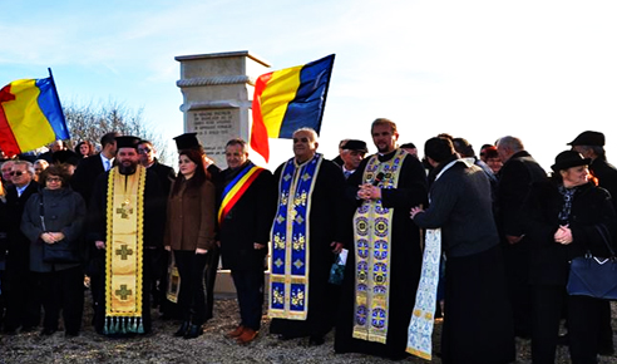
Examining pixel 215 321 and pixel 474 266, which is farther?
pixel 215 321

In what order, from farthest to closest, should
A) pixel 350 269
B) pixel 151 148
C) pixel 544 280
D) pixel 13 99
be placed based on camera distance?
pixel 13 99
pixel 151 148
pixel 350 269
pixel 544 280

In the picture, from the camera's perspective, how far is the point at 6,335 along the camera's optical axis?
683cm

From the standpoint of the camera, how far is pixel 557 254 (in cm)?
513

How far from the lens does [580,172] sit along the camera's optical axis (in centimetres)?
510

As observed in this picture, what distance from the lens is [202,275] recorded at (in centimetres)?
669

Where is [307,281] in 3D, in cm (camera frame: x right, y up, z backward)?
(-1, -97, -648)

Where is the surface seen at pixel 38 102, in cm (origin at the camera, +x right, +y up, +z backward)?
(-377, 111, -901)

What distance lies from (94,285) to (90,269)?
50 centimetres

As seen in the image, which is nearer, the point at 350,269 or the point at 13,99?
the point at 350,269

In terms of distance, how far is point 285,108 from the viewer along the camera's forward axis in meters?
7.78

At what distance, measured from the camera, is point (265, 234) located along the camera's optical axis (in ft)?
21.5

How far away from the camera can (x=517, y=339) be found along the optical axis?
21.7ft

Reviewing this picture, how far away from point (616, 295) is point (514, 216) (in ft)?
4.22

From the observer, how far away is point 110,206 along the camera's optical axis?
271 inches

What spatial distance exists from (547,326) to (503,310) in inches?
13.5

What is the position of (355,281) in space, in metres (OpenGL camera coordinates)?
(0.43, -0.91, -6.11)

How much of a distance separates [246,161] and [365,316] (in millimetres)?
1969

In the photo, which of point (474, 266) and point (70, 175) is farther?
point (70, 175)

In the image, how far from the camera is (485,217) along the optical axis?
5.37 metres

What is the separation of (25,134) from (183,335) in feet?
13.7

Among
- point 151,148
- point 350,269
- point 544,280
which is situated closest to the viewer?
point 544,280

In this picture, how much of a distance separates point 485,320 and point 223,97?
208 inches
